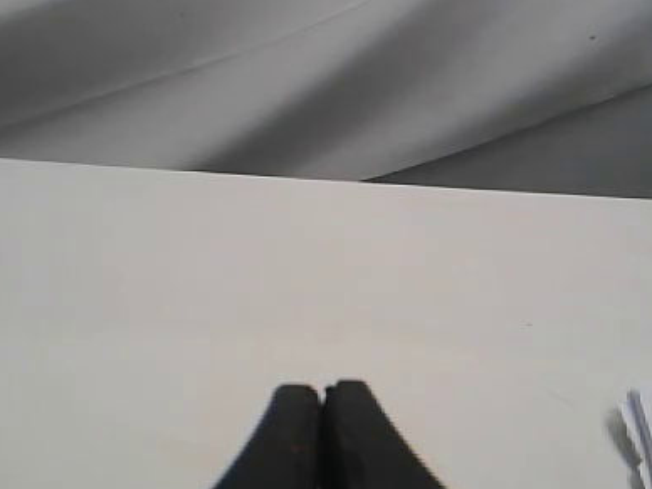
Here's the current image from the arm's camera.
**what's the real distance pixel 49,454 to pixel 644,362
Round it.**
0.30 m.

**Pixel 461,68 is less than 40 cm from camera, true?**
Nope.

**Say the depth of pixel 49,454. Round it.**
0.36 m.

